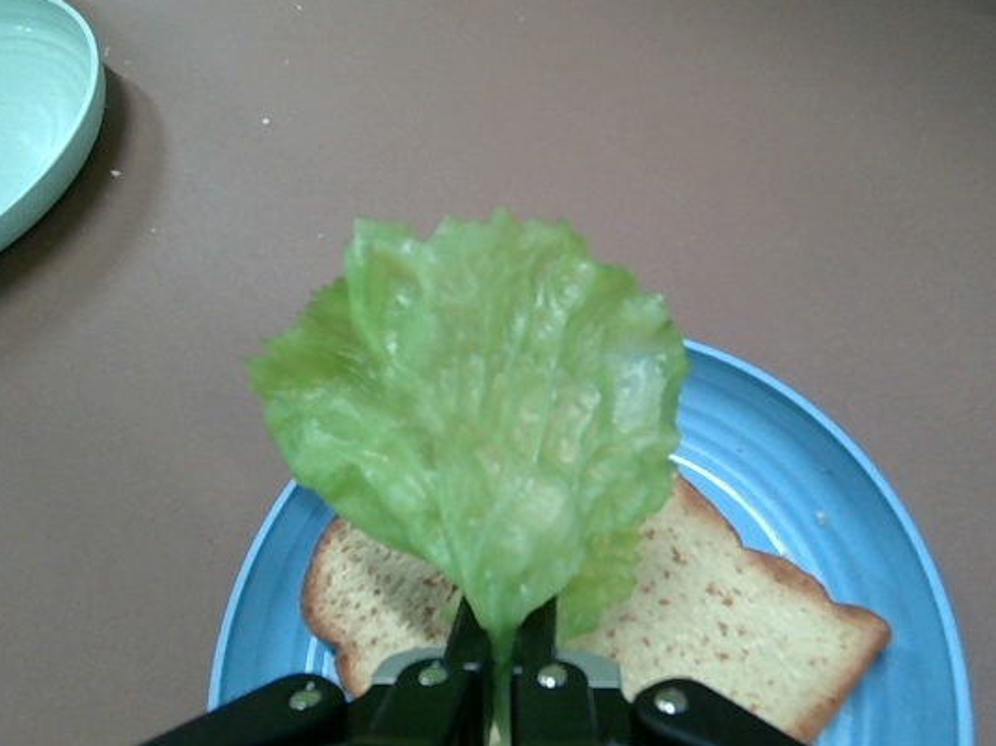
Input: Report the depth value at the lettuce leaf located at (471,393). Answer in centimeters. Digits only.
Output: 13.9
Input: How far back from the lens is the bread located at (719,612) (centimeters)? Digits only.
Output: 19.1
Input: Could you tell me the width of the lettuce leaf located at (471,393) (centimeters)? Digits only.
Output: 7.8
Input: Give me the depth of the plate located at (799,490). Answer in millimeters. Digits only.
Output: 214
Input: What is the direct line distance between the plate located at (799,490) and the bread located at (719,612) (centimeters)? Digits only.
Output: 4.7
